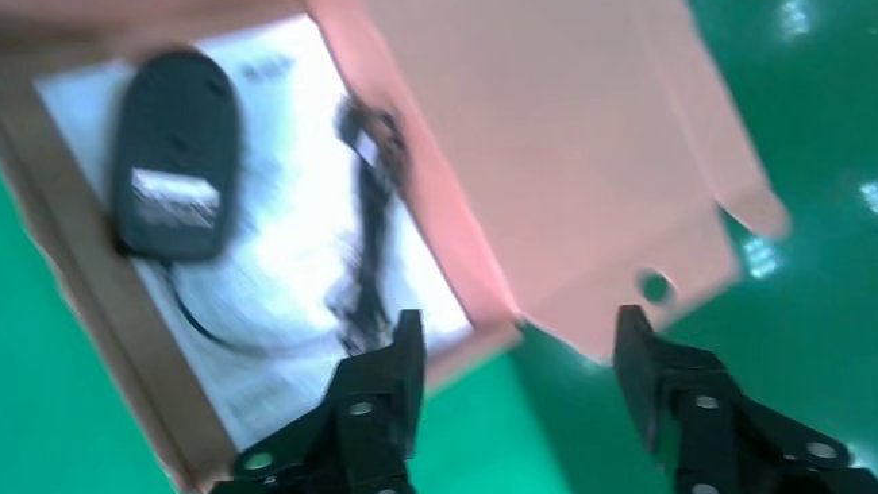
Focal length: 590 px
[request] how long the mouse is?
[reply] Approximately 11.8 cm
[request] Along the viewing direction, how far away is the mouse?
[reply] Approximately 30.3 cm
